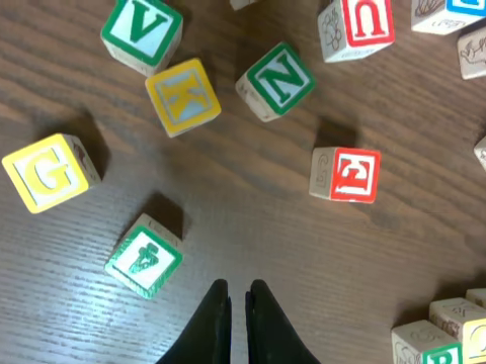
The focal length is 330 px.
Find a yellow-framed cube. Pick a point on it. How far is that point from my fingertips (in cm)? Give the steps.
Where the fingertips would meet: at (233, 298), depth ≈ 9.5 cm
Yellow-framed cube: at (50, 168), depth ≈ 15.6 cm
Ahead = object depth - fingertip depth = 15.6 - 9.5 = 6.1 cm
Right of the fingertips ≈ -8.8 cm
Down from the fingertips ≈ -4.0 cm
Total distance = √(ahead² + right² + down²) = √(6.1² + (-8.8)² + (-4.0)²) = 11.4 cm
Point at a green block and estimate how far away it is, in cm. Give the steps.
Position in the image: (143, 264)
Edge pixels: (123, 240), (170, 276)
Apparent size = √((170 - 123)² + (276 - 240)²) = 59 px
Real size ≈ 3.0 cm
Depth = focal length · real size / apparent size = 330 · 3.0 / 59 = 16.8 cm
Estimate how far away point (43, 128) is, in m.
0.18
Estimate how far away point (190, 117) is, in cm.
16.7
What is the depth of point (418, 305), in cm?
23.8
